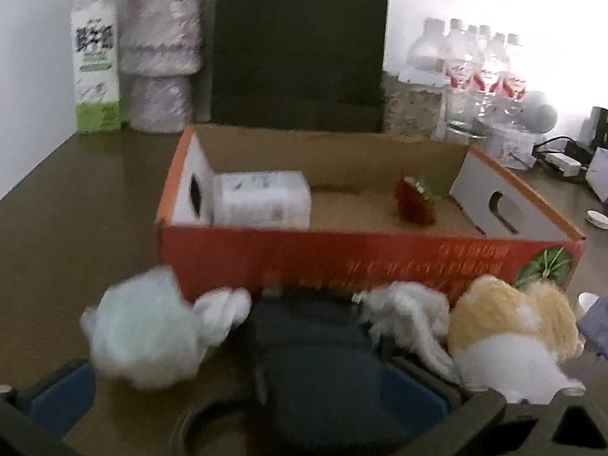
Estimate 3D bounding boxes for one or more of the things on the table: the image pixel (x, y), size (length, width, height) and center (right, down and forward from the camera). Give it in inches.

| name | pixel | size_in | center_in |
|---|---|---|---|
| crumpled plastic bag | [142, 331] | [3.8, 1.9, 2.3] | [-2.7, 2.5, 9.1] |

